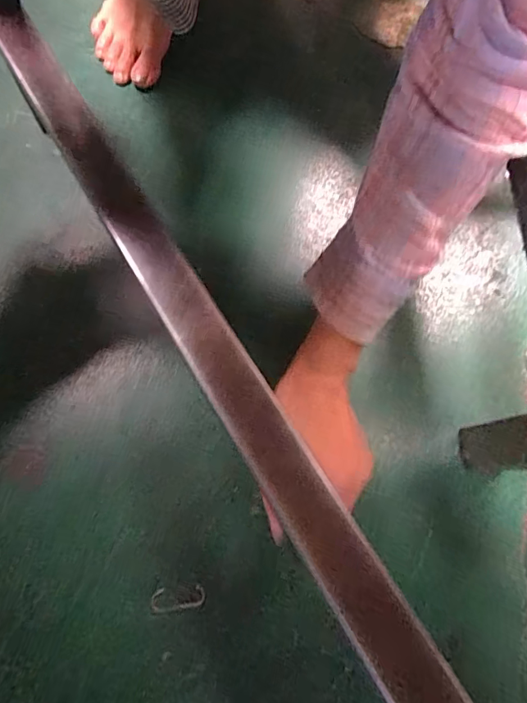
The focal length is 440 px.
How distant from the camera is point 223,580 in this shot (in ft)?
1.089

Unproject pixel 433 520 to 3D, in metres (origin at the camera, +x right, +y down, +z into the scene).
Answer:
(0.121, 0.117, 0.355)

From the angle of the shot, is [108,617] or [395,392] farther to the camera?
[395,392]

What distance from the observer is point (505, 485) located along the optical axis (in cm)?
36.5

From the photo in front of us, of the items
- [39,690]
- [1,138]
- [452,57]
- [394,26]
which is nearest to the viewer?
[452,57]

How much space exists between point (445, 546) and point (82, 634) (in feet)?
0.854

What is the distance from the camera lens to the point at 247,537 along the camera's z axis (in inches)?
13.40

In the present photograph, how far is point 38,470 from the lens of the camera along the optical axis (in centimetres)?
33.5

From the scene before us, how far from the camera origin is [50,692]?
0.320 meters

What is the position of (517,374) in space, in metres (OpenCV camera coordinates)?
(0.204, 0.013, 0.383)

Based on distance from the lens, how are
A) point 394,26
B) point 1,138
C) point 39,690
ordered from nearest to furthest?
point 39,690 < point 1,138 < point 394,26

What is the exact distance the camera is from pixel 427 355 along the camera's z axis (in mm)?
386

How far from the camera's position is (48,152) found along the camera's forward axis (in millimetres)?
388

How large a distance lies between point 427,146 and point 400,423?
21.3cm

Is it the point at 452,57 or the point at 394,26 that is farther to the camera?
the point at 394,26

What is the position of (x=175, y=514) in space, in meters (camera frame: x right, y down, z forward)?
(-0.067, 0.116, 0.343)

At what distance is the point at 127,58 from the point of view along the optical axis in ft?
1.331

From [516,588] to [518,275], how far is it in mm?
240

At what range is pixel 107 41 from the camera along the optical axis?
41.0 cm

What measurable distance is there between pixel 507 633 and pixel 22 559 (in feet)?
1.107

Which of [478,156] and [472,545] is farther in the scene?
[472,545]

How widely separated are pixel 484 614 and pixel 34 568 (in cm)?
31.3

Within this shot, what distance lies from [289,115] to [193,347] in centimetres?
33.3
